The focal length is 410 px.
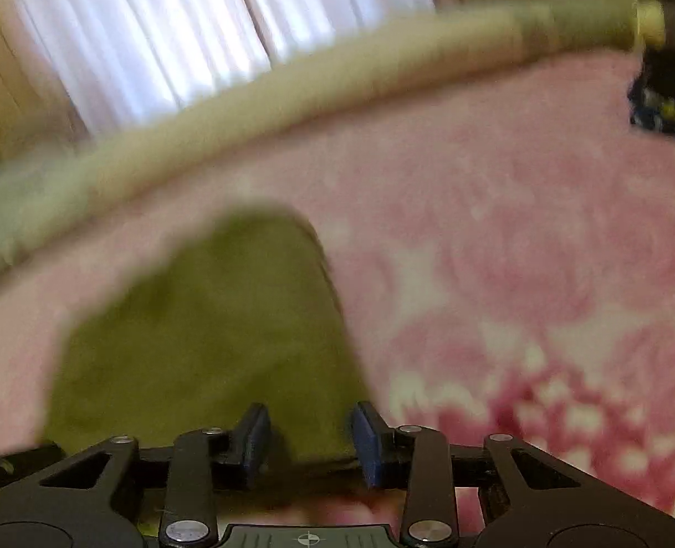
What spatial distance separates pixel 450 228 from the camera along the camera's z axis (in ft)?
1.187

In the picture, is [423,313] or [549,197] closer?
[423,313]

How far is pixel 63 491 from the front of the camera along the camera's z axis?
56 millimetres

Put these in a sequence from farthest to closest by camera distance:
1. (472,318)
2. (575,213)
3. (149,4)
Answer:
(149,4) → (575,213) → (472,318)

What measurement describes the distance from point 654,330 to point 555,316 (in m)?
0.067

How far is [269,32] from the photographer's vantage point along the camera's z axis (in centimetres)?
159.0

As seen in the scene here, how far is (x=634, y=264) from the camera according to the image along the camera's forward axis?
24.2 centimetres

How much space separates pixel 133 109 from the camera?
165.1 cm

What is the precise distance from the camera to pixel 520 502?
61 mm

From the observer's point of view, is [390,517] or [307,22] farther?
[307,22]

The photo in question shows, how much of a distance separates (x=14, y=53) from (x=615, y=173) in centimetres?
230.7

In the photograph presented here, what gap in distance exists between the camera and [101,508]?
2.13 inches

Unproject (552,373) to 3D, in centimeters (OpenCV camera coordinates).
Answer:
(11.7, 5.1, 19.9)

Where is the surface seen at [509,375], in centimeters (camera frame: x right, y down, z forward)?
(9.5, 5.3, 20.9)

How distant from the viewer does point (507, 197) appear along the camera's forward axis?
37.6 cm

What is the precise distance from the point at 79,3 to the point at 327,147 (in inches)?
65.73

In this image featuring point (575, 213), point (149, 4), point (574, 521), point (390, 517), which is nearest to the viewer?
point (574, 521)

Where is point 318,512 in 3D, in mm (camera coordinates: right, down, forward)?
(-7, 109, 167)

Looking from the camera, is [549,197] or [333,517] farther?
[549,197]

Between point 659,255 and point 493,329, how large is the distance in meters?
0.152

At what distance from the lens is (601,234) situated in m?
0.284

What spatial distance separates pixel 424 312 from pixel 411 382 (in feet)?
0.207

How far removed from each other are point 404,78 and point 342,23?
3.733 feet
